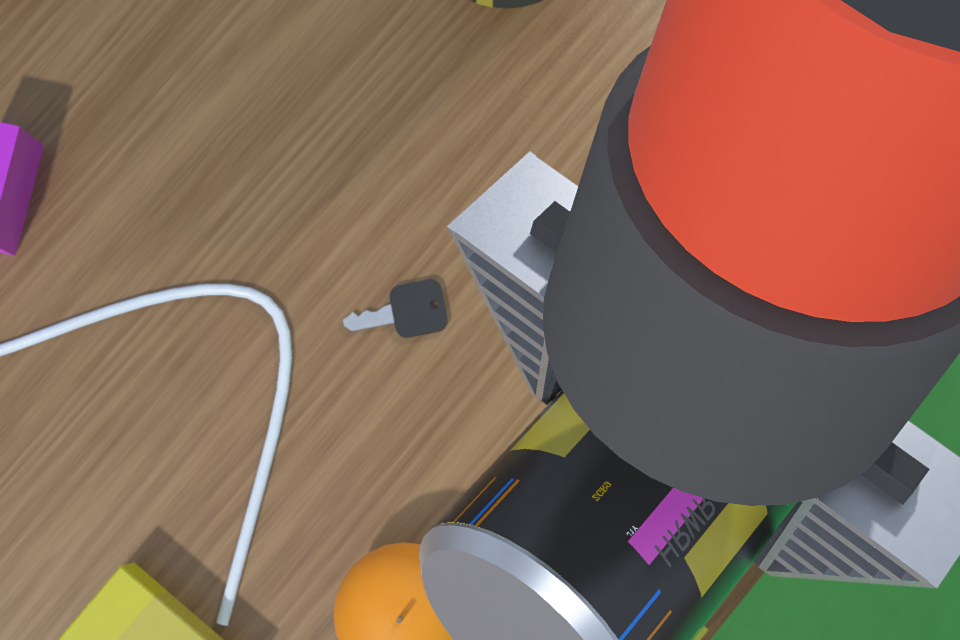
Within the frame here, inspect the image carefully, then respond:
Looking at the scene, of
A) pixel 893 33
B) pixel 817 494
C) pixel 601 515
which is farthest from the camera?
pixel 601 515

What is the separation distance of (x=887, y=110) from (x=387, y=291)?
494 mm

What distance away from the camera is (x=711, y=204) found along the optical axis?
0.860 feet

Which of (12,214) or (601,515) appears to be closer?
(601,515)

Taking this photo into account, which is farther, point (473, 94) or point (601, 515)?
point (473, 94)

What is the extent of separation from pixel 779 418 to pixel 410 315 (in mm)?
424

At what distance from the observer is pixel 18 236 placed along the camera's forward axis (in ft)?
2.331

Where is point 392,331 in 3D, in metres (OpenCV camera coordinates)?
(-0.041, 0.005, 0.707)

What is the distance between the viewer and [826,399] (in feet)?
0.931

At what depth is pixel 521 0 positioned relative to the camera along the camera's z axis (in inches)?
27.86

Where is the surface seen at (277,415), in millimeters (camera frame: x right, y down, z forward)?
(-93, 44, 698)

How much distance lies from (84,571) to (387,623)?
154 millimetres

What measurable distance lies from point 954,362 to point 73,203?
97.4cm

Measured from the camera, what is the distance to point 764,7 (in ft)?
0.752

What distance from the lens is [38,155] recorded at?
2.340 ft

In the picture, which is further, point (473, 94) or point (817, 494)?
point (473, 94)

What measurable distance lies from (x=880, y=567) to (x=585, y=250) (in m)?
0.102

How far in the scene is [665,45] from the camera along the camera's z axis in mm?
263

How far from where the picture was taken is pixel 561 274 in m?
0.319

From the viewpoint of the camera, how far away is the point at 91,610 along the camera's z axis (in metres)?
0.666

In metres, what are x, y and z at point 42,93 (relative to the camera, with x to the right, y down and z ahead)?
(-0.207, -0.107, 0.720)

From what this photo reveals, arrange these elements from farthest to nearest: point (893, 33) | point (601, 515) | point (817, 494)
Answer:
point (601, 515), point (817, 494), point (893, 33)

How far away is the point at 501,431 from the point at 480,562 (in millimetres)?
350
